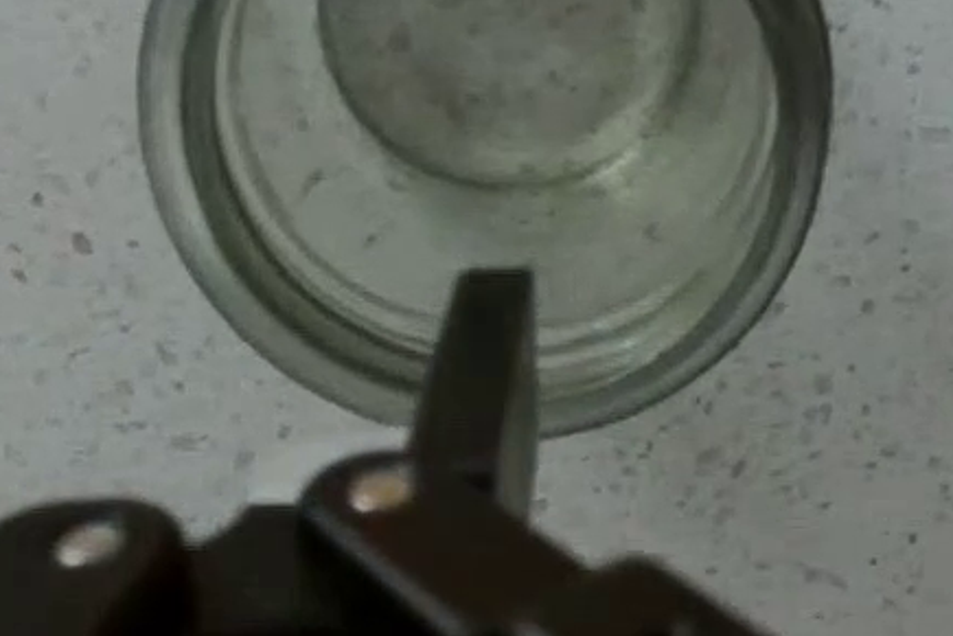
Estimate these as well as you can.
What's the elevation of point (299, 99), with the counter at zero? 0 mm
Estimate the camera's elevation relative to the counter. 262 mm
